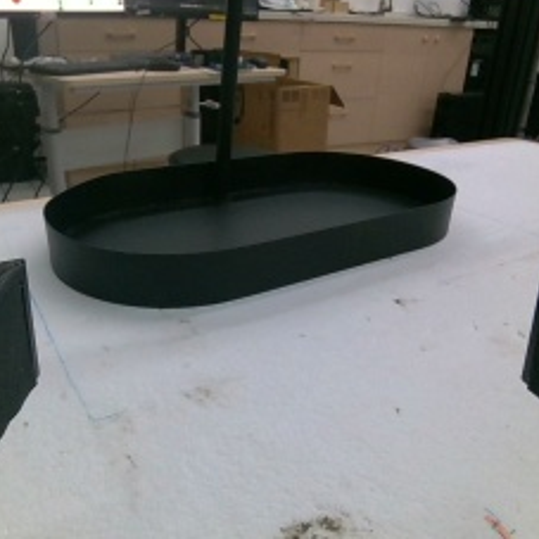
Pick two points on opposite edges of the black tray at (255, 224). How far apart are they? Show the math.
Real size ~ 25.7 cm
Edge pixels: (49, 252), (453, 203)
Apparent size = sqrt((453 - 49)**2 + (252 - 203)**2) = 407 px
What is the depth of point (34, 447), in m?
0.18
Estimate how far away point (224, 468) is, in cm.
17.2
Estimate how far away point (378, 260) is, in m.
0.33
